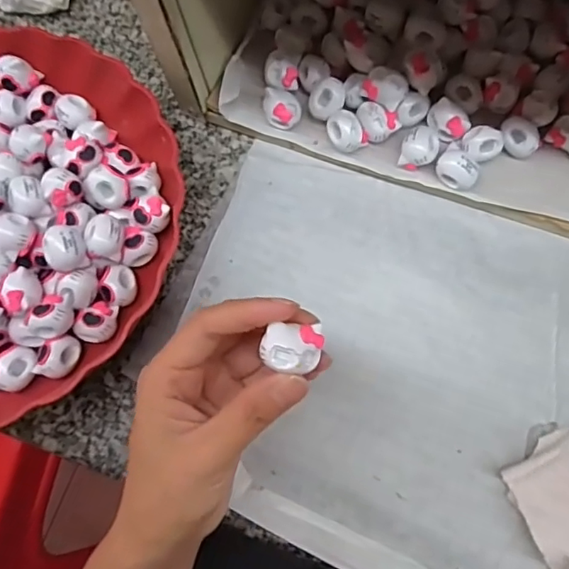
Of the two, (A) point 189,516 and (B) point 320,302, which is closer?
(A) point 189,516

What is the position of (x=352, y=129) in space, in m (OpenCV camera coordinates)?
(0.042, -0.095, 0.327)

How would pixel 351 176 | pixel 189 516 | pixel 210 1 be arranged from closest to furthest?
1. pixel 189 516
2. pixel 210 1
3. pixel 351 176

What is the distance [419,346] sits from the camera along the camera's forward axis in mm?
320

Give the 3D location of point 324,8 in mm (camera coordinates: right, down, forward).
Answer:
(28, -185, 357)

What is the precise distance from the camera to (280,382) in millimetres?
226

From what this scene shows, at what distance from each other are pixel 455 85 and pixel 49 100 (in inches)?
10.52

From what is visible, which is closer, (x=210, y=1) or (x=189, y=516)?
(x=189, y=516)

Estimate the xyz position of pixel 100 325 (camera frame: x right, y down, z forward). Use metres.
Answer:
(-0.105, 0.023, 0.322)

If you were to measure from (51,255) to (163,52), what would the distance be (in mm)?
129

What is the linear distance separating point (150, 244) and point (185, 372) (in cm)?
12.2

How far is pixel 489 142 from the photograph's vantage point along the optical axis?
321 mm

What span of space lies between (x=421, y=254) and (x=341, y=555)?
0.177 meters

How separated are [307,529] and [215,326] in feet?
0.473

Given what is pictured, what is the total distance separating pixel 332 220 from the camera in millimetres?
351

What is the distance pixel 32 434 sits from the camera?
1.096ft

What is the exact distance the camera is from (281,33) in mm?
353

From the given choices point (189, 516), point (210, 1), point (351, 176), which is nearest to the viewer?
point (189, 516)

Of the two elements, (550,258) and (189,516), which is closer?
(189,516)

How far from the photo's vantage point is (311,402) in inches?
12.63

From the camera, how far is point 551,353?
0.316 metres

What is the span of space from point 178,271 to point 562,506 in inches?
10.08

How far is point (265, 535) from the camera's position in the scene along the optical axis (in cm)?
30.9
